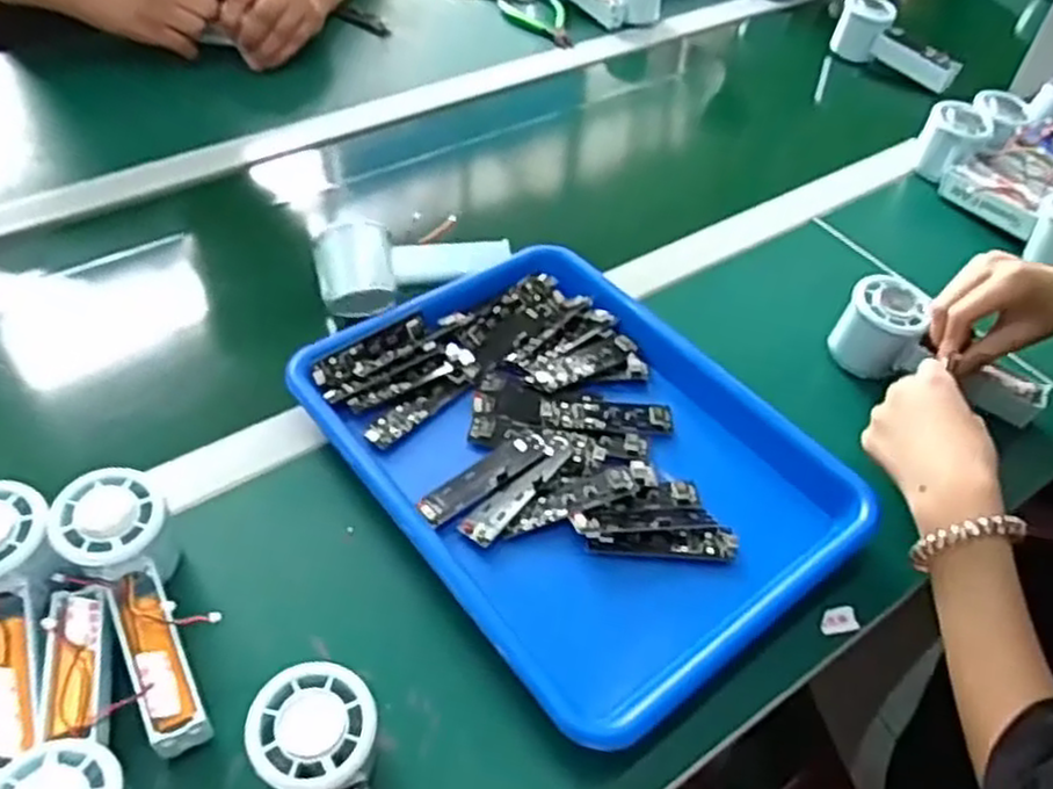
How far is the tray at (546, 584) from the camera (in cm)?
56.2
